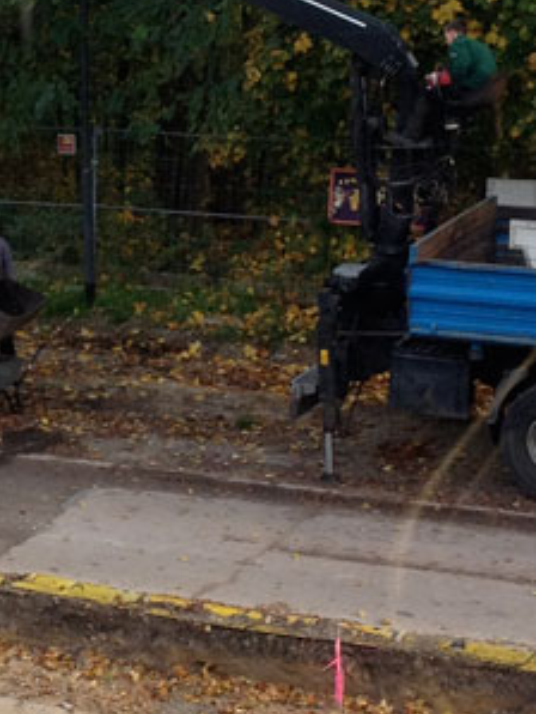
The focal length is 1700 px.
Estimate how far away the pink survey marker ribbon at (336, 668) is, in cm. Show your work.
Opposite edges: (334, 639), (340, 708)
True size ≈ 39.3 cm
Apparent size = √((340 - 334)² + (708 - 639)²) = 69 px
Depth = focal length × true size / apparent size = 1700 × 39.3 / 69 = 968.3 cm
